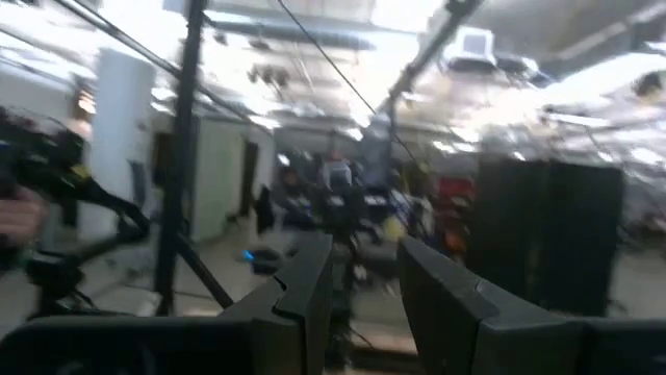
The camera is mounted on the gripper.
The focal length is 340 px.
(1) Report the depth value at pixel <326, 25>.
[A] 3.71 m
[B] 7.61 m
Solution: A
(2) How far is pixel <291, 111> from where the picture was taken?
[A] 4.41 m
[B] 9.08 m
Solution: A
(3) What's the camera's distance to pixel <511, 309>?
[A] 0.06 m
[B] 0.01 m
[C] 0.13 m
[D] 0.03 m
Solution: A
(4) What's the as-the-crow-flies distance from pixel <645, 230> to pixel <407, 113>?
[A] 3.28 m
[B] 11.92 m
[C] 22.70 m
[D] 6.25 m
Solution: A
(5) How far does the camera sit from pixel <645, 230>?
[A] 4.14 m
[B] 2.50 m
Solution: A
